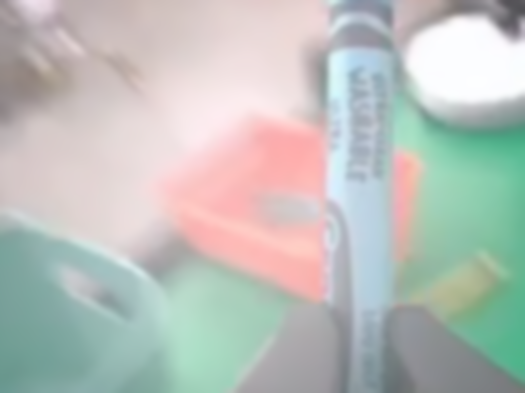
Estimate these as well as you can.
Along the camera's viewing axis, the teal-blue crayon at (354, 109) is 11 cm out.
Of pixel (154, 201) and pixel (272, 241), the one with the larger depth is pixel (154, 201).
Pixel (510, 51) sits 70 cm from the camera.
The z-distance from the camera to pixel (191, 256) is 62 cm.
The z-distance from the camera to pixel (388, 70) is 11 cm.
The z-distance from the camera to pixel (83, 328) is 49 cm.
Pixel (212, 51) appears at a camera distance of 301 cm.
